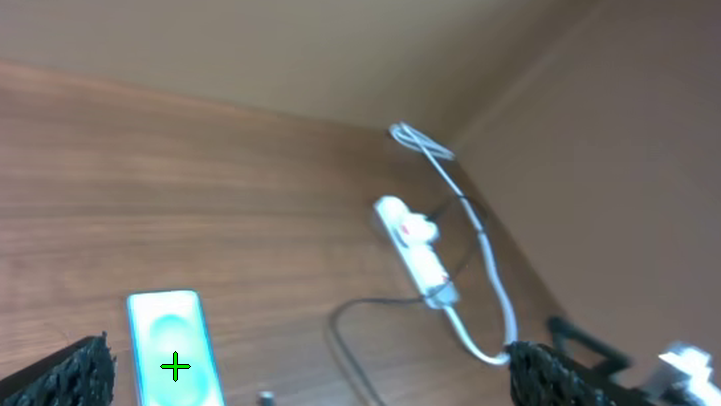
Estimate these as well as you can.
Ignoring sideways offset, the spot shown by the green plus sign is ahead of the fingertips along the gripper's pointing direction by 22.0cm.
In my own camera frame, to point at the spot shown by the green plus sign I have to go down.
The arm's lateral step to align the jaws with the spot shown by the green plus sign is 13.4cm left.
